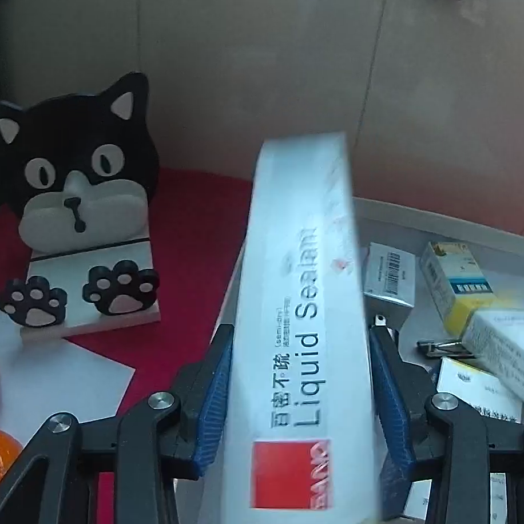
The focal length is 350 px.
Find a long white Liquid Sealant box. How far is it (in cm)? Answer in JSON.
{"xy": [301, 483], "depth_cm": 7.4}
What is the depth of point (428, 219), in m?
0.256
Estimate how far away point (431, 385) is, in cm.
8.3
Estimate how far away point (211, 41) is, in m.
0.233
